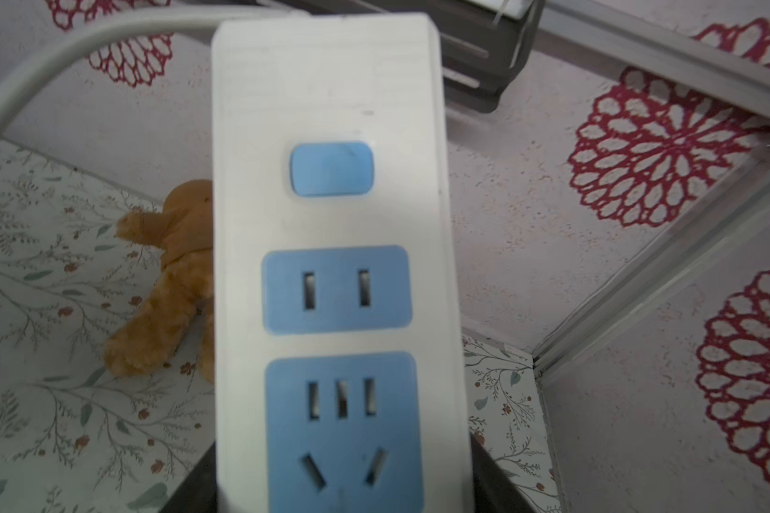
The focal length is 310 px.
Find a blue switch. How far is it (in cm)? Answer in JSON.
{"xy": [331, 168], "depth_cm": 7.8}
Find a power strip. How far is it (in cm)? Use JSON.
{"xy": [359, 284], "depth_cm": 7.6}
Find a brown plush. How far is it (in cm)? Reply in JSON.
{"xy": [176, 230], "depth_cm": 41.4}
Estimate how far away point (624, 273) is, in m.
0.452
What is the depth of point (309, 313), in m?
0.075
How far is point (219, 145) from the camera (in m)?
0.078
